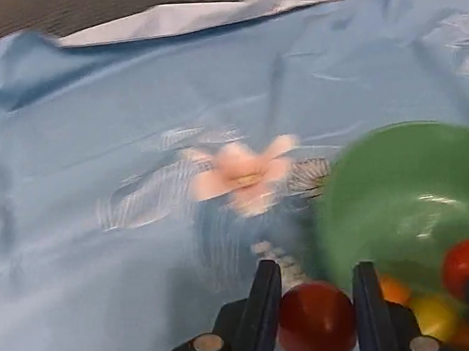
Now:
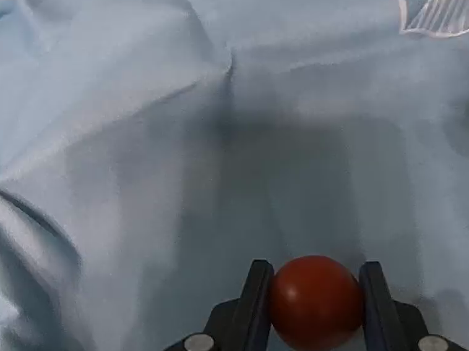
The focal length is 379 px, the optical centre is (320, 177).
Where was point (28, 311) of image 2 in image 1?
out of view
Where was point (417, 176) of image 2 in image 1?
[108, 319]
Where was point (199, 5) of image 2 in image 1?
[14, 213]
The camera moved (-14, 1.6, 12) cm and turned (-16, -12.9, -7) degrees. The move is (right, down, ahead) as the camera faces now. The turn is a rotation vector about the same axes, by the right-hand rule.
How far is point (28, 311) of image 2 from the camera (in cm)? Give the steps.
In image 1: out of view, so can't triangulate
Estimated depth ~ 9.2 cm
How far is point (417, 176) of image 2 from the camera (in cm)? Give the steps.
In image 1: (108, 319)
Lens distortion: too large to triangulate
Estimated depth ~ 14.8 cm
